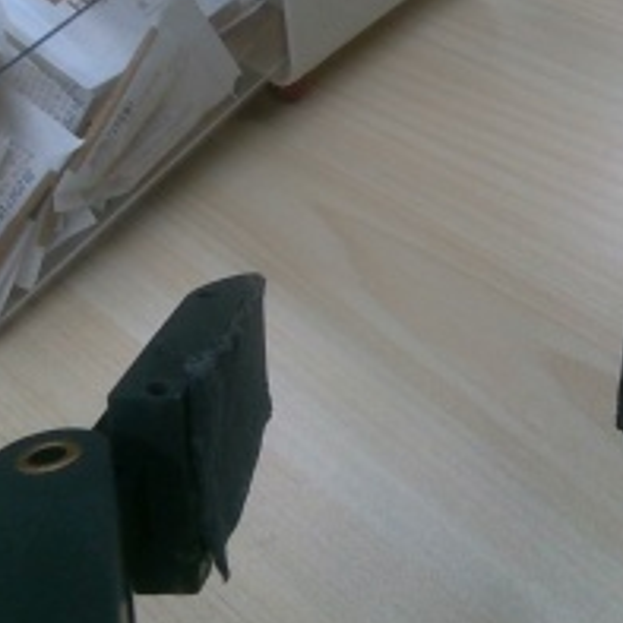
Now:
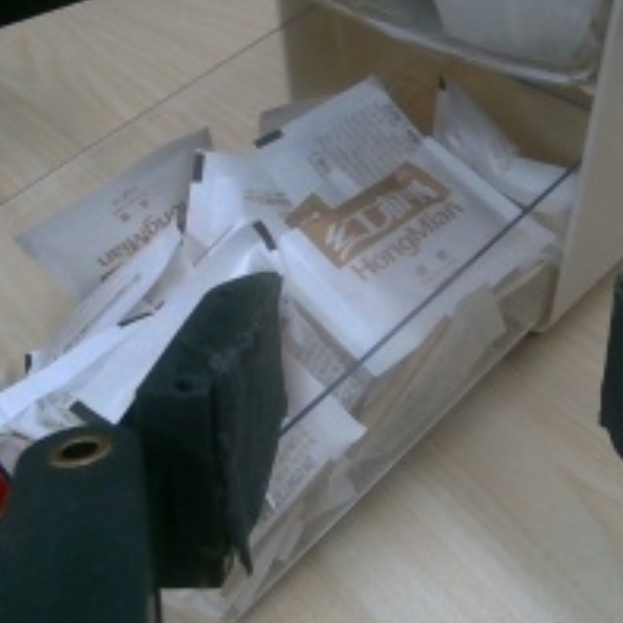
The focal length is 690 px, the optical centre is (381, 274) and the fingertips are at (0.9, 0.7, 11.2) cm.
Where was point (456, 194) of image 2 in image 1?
out of view
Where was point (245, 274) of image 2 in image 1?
out of view
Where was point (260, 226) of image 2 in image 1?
out of view
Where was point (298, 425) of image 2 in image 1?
[18, 145]
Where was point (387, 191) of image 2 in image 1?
out of view
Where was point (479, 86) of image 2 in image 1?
out of view
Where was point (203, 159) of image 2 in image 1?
out of view
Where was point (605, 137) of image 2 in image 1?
out of view
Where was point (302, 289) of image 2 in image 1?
[19, 27]
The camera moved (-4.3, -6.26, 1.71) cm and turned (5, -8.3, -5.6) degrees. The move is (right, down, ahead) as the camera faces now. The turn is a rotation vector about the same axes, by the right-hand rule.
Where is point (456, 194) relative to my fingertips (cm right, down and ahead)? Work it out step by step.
Same point in image 1: out of view, so can't triangulate
Estimated depth ≈ 20.3 cm
Right of the camera = (x − centre x) × depth / focal length = (456 − 381) × 20.3 / 690 = 2.2 cm
Down from the camera = (y − centre y) × depth / focal length = (194 − 274) × 20.3 / 690 = -2.4 cm
Offset = (right, down, depth) − fingertips = (2.2, -2.4, 20.3) − (0.9, 0.7, 11.2) = (1.3, -3.1, 9.1) cm
Would the fingertips close on that exact spot? no
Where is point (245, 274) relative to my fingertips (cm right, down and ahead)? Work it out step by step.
Same point in image 1: out of view, so can't triangulate
Estimated depth ≈ 18.8 cm
Right of the camera = (x − centre x) × depth / focal length = (245 − 381) × 18.8 / 690 = -3.7 cm
Down from the camera = (y − centre y) × depth / focal length = (274 − 274) × 18.8 / 690 = 0.0 cm
Offset = (right, down, depth) − fingertips = (-3.7, 0.0, 18.8) − (0.9, 0.7, 11.2) = (-4.6, -0.7, 7.6) cm
Would the fingertips close on that exact spot? no
